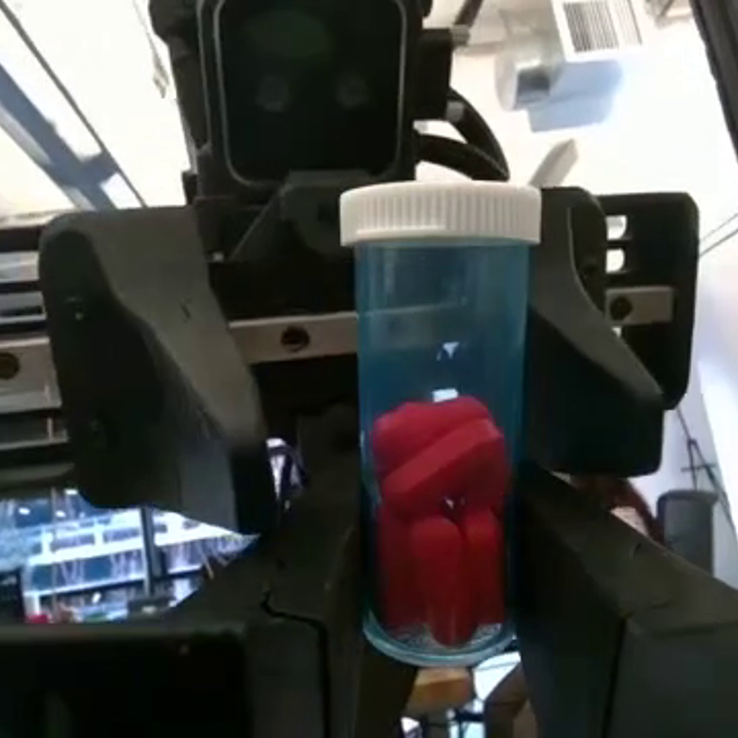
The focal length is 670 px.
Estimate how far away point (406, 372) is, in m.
0.087
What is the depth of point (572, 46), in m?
2.751
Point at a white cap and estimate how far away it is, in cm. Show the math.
Position in the image: (404, 212)
Endpoints: (341, 213), (539, 211)
Span in pixels = √((539 − 341)² + (213 − 211)²) = 198 px
Actual span ≈ 2.6 cm
Depth = focal length × actual span / span in pixels = 670 × 2.6 / 198 = 8.8 cm
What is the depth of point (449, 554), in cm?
8.6
